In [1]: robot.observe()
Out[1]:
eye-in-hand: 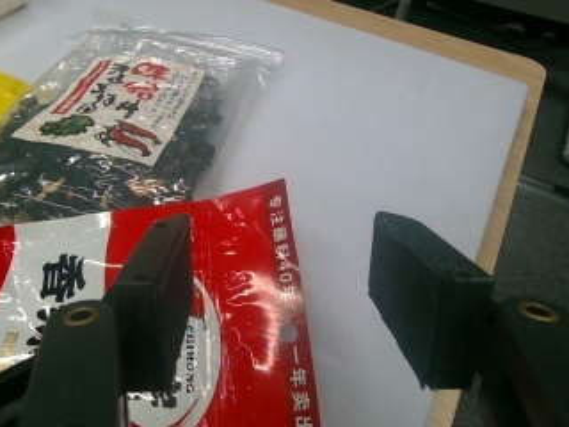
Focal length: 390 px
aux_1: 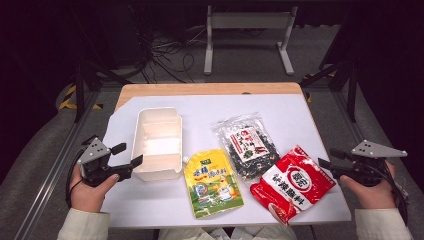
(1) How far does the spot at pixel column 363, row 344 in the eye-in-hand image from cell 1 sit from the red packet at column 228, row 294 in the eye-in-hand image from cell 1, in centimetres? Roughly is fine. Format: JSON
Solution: {"estimate_cm": 8}
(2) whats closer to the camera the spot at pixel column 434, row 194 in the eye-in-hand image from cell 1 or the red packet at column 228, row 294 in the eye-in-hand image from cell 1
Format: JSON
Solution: {"estimate": "red packet at column 228, row 294 in the eye-in-hand image from cell 1"}
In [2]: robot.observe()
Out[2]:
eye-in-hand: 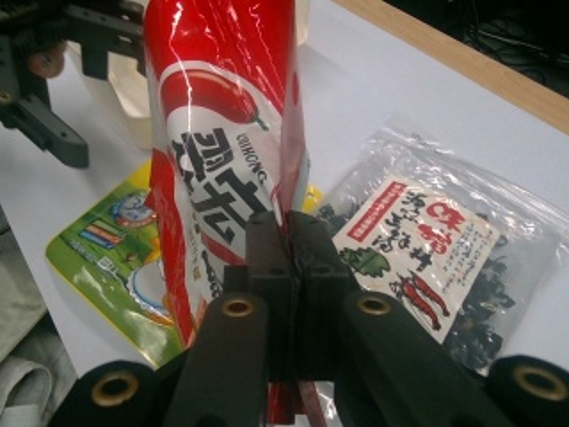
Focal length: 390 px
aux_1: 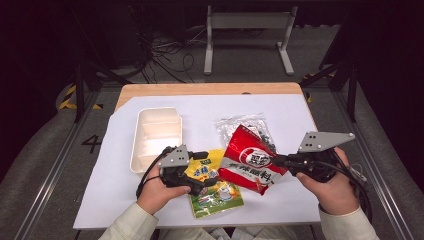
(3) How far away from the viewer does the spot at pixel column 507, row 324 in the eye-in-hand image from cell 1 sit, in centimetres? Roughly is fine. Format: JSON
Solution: {"estimate_cm": 6}
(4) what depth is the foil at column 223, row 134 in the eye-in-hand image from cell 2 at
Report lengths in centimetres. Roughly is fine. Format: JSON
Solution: {"estimate_cm": 13}
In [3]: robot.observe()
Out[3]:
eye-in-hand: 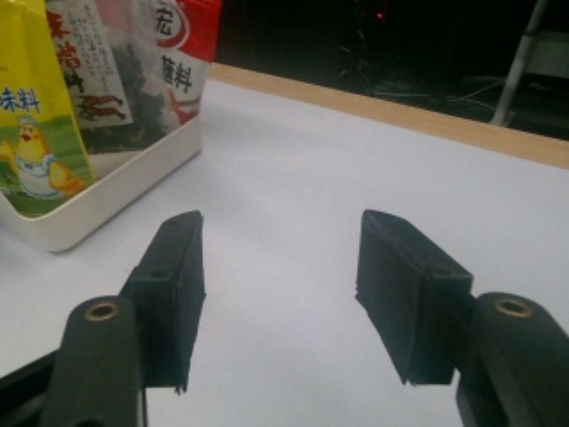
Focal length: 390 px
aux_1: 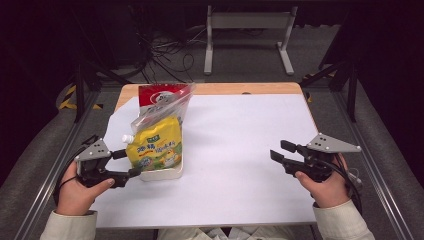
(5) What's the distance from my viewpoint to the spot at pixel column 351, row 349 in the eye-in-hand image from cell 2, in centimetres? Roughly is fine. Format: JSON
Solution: {"estimate_cm": 7}
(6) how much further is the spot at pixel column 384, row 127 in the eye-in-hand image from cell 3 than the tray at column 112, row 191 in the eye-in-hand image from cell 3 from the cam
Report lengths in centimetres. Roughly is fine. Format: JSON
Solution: {"estimate_cm": 13}
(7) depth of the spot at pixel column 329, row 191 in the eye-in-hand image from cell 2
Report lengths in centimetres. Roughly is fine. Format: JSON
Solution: {"estimate_cm": 36}
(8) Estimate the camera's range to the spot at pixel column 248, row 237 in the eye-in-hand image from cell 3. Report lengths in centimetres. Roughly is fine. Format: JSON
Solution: {"estimate_cm": 35}
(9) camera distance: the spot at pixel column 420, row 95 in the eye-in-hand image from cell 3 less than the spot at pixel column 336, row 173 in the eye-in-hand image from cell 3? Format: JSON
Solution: {"estimate": false}
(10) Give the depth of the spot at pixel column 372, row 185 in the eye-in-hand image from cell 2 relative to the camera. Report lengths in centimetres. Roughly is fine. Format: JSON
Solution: {"estimate_cm": 35}
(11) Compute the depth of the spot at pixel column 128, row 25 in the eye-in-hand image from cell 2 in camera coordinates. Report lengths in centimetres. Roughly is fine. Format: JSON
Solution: {"estimate_cm": 23}
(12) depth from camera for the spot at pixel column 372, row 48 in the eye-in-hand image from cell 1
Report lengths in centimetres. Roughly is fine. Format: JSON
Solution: {"estimate_cm": 41}
